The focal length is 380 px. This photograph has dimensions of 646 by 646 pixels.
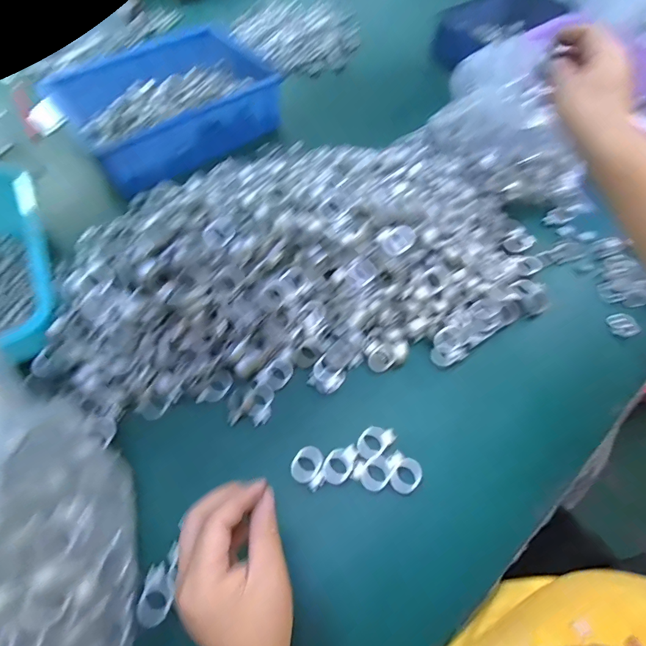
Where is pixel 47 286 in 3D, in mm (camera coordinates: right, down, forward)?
(-278, -37, 384)

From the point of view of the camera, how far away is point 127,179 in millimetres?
547

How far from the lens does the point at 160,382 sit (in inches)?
14.92

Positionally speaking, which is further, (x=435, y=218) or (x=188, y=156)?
(x=188, y=156)

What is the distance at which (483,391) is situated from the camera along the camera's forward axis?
44.5 centimetres

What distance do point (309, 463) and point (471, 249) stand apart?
27.9cm

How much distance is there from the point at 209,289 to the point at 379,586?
307 millimetres

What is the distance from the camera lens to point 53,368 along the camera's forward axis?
0.373 meters

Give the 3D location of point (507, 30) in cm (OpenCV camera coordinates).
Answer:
(36.4, -57.7, 75.2)

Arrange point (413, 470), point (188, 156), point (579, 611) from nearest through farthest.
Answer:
point (579, 611)
point (413, 470)
point (188, 156)

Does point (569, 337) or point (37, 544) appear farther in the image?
point (569, 337)

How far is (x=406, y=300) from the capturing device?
0.401m

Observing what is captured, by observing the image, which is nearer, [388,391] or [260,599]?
[260,599]

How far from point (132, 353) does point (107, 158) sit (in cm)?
32.7

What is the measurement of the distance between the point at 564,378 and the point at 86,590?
478 millimetres

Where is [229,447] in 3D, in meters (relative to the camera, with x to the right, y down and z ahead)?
(-0.096, 0.128, 0.392)

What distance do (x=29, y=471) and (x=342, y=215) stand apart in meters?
0.316

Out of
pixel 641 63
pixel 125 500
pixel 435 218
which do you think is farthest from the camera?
pixel 641 63

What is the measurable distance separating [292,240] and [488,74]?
32.8 cm

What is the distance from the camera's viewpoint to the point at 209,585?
0.228m

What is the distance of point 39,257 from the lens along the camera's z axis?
0.400m

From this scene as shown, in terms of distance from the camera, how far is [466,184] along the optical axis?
19.38 inches

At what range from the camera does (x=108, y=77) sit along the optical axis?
0.578 meters
